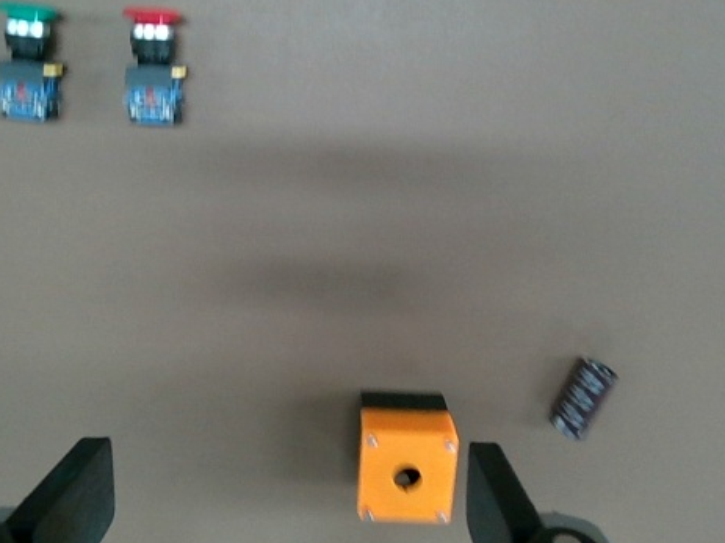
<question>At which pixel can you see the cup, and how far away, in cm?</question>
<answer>not visible</answer>
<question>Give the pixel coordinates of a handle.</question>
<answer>no handle visible</answer>
